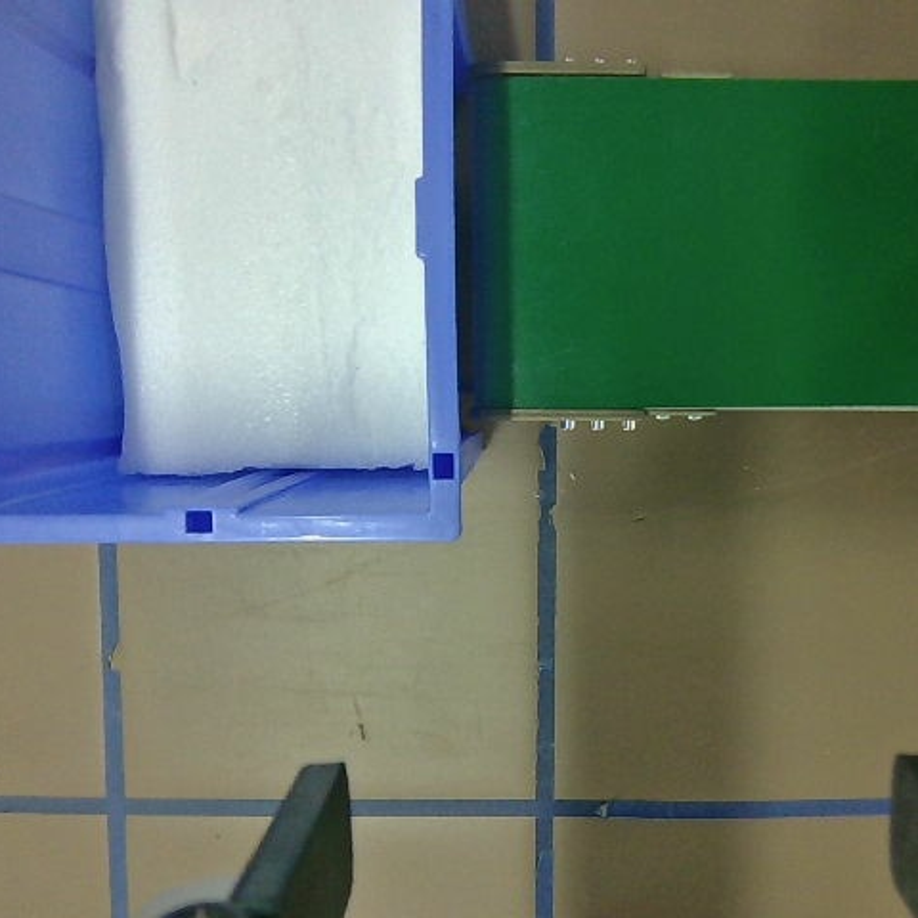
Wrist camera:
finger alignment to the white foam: left by 153 millimeters, then up by 193 millimeters
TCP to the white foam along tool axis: 294 millimeters
